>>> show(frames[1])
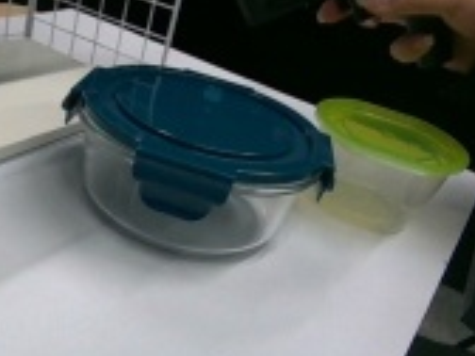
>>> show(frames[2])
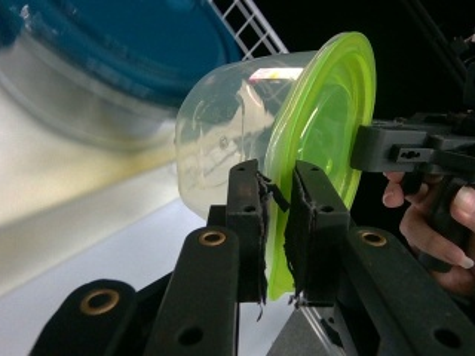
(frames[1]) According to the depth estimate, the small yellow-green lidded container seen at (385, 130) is 467 mm from the camera.
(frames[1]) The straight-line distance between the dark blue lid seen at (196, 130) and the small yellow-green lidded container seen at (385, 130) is 178 mm.
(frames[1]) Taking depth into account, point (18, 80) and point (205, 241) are 223 mm apart.
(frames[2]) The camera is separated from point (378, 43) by 1009 mm.
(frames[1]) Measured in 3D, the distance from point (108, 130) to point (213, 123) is 69 mm.
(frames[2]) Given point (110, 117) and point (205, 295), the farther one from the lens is point (110, 117).
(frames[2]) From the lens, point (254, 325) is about 456 mm away.
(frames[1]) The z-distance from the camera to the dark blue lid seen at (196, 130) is 340 mm.
